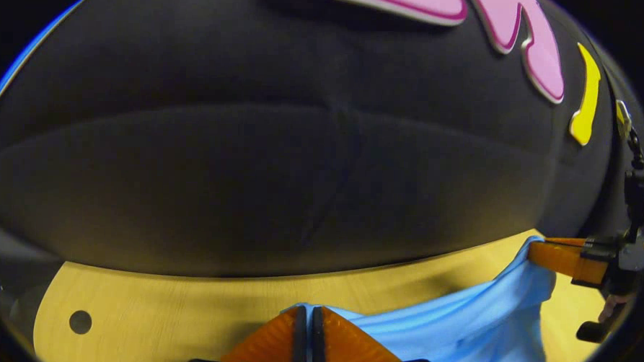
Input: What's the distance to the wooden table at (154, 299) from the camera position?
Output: Looks like 19.5 centimeters.
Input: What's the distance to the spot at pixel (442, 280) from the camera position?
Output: Looks like 28.2 centimeters.
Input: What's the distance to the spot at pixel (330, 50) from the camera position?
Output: Looks like 10.8 centimeters.
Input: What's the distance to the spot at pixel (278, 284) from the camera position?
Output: Looks like 26.1 centimeters.
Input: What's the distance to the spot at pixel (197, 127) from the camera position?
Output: Looks like 12.2 centimeters.
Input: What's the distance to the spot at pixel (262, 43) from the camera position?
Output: Looks like 9.8 centimeters.
